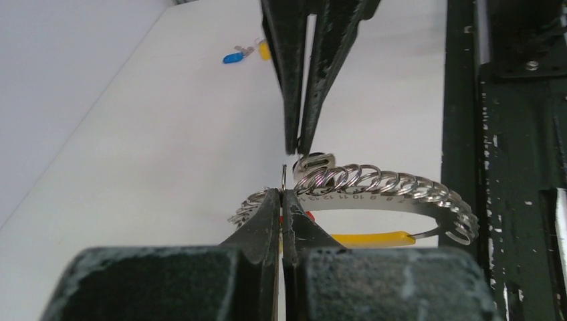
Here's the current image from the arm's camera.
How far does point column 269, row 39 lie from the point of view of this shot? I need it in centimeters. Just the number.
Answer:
15.3
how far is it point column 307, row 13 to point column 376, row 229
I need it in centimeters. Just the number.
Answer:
24.2
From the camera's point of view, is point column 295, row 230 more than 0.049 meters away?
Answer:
Yes
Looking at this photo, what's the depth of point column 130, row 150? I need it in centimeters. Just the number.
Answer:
51.3
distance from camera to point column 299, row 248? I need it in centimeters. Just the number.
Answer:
7.6
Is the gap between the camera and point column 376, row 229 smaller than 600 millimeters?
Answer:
Yes
